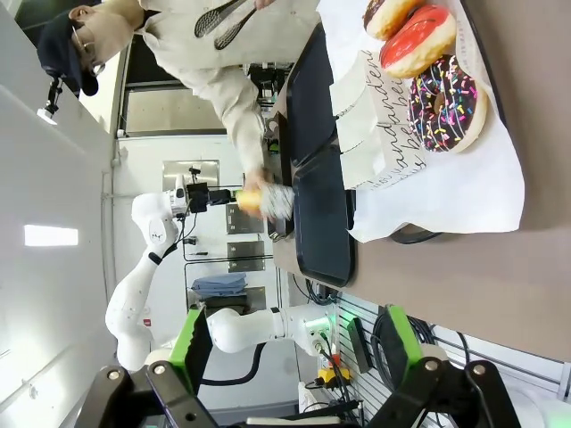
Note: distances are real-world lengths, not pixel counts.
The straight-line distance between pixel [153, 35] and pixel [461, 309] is 0.85 meters.
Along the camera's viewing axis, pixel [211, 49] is 0.71 meters out.
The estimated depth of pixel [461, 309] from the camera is 0.30 meters.
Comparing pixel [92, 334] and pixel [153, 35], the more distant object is pixel [92, 334].
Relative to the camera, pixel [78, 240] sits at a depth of 2.70 meters.
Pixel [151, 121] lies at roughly 3.65 meters from the camera.
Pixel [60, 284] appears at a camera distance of 2.32 meters.
